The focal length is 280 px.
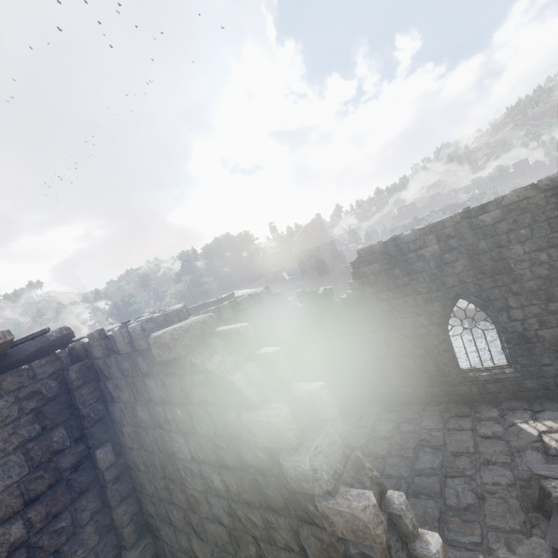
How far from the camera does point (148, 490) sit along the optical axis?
4.74 metres

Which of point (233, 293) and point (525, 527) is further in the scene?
point (233, 293)

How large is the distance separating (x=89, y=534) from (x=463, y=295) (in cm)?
1167

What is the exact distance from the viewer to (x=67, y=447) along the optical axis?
4.77m

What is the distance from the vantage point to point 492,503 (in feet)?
22.2

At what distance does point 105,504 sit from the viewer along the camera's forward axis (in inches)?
194

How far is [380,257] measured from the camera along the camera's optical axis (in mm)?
11227

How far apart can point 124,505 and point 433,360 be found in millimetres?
10689

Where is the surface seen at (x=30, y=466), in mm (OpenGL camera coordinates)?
(-3886, -2944, -4371)

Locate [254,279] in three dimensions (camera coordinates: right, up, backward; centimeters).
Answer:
(-706, -12, -7931)

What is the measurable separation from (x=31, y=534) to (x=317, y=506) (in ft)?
15.3

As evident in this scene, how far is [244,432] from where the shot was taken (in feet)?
10.0

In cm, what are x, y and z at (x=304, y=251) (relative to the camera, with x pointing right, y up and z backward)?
(363, 388, -3941)

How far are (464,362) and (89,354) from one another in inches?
1063

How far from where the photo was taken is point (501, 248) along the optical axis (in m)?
9.15

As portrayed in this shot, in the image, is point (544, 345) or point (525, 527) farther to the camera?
point (544, 345)

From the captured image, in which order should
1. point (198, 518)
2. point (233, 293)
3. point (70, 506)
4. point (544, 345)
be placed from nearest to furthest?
point (198, 518) < point (70, 506) < point (544, 345) < point (233, 293)

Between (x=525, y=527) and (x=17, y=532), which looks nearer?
(x=17, y=532)

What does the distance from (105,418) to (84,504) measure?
1.33 meters

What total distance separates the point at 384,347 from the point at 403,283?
2892 mm

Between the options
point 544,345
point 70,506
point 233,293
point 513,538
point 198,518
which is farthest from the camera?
point 233,293

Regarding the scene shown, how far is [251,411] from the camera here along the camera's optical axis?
2.88 metres

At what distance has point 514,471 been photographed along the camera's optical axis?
24.0 feet
